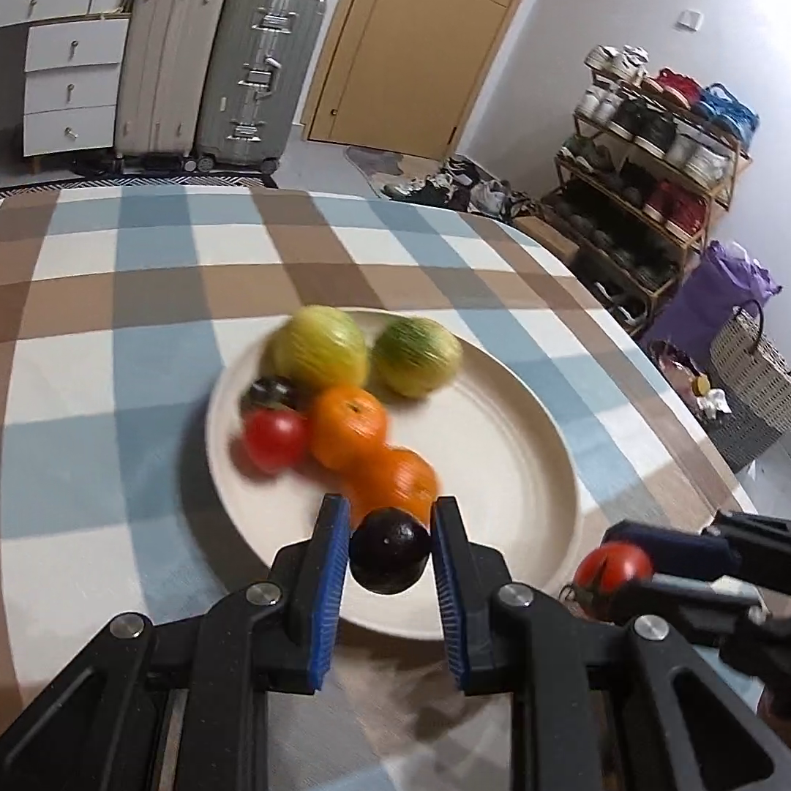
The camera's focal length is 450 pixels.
Measured across, the red tomato at (273, 432) comes to 1.2 inches.
From where the picture was taken, the red tomato at (273, 432) is about 7.6 inches away.
From the camera's viewpoint, the farther of the dark round fruit at (391, 541) and the cream plate is the cream plate.
